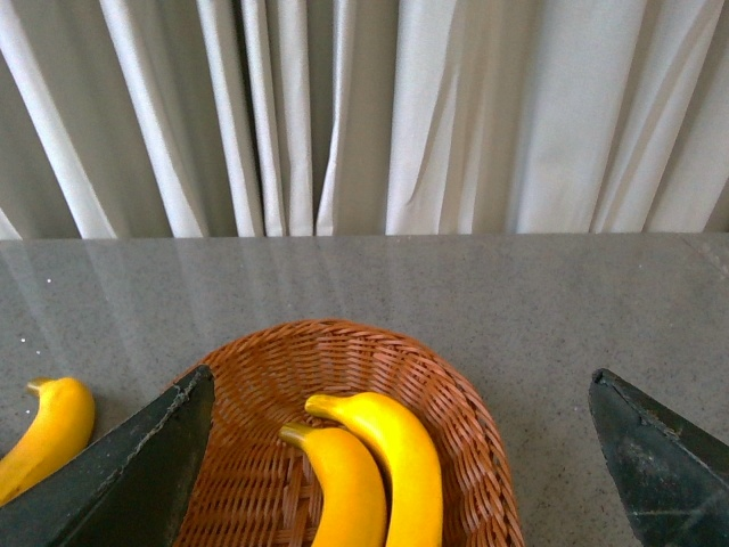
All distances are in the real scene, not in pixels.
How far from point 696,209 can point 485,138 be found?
0.317 m

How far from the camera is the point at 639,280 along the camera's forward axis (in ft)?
1.793

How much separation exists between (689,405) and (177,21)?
653mm

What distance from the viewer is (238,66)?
522 mm

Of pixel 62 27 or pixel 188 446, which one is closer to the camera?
pixel 188 446

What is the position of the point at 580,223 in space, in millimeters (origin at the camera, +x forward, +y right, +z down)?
(629, 300, -77)

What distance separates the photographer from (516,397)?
0.397 metres

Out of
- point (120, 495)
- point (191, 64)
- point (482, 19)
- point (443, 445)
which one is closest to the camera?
point (120, 495)

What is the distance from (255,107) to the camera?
53.7cm

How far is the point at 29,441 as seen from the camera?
0.324 metres

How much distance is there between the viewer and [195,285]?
1.825 feet

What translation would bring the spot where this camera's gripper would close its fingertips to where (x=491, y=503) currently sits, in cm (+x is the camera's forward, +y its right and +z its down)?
(15.0, 6.3, 10.2)

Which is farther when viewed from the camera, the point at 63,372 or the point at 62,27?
the point at 62,27

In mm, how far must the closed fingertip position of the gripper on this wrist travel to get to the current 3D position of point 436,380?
244

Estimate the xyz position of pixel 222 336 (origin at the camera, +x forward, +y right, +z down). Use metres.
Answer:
(0.473, -0.148, 0.060)

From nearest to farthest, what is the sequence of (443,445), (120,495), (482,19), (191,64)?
(120,495) < (443,445) < (482,19) < (191,64)

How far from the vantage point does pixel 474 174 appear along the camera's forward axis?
1.948 ft

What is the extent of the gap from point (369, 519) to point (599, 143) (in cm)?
50.6

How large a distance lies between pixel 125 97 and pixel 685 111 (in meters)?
0.681

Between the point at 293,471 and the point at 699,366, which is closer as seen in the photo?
the point at 293,471

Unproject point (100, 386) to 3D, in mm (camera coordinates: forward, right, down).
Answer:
(417, -245, 100)

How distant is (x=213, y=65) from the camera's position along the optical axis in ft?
1.672

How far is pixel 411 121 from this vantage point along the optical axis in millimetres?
538

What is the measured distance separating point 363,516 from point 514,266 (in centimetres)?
40.7

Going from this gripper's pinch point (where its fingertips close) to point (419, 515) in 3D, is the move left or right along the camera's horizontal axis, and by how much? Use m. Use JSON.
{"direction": "right", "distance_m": 0.022}

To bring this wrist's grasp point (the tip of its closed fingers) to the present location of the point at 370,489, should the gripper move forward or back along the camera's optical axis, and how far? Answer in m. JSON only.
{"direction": "forward", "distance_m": 0.170}

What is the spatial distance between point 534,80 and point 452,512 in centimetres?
47.7
